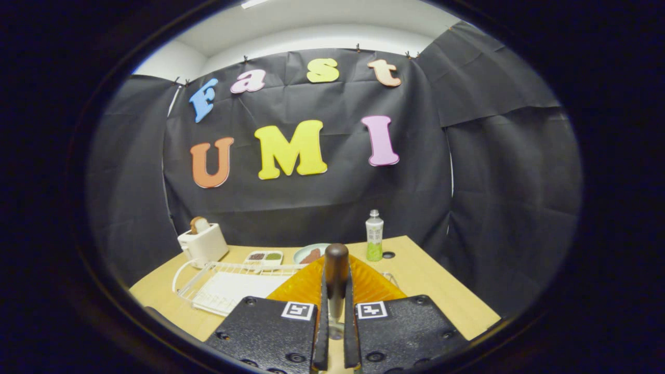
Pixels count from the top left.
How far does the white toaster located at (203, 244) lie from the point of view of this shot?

around 44.5 cm

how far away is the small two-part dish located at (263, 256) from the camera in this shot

around 60.0 cm

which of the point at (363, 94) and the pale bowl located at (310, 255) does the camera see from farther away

the point at (363, 94)

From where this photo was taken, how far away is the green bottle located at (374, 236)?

around 53.9 cm

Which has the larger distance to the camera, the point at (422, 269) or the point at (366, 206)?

the point at (366, 206)

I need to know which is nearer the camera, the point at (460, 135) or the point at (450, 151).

the point at (460, 135)

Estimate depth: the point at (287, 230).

around 80.8 cm

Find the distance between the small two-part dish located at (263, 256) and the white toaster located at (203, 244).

around 26.4 cm

